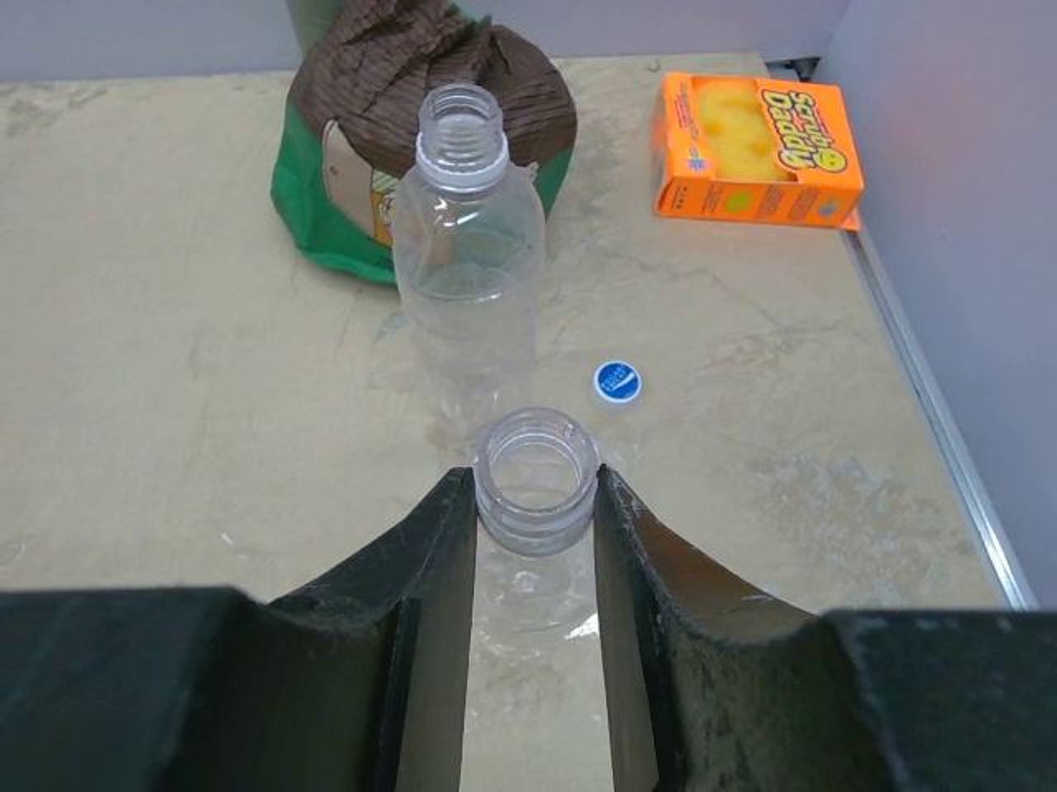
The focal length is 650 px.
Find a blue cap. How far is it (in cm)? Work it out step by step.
Position in the image: (618, 380)
Endpoints: (593, 381), (641, 381)
Size in the image = 641 - 593 = 48 px
Real size ≈ 2.9 cm
Depth = focal length · real size / size in the image = 650 · 2.9 / 48 = 39.3 cm
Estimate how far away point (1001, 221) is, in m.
0.40
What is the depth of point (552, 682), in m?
0.32
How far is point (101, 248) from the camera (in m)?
0.43
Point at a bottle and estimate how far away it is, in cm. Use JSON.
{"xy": [468, 210], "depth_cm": 23.1}
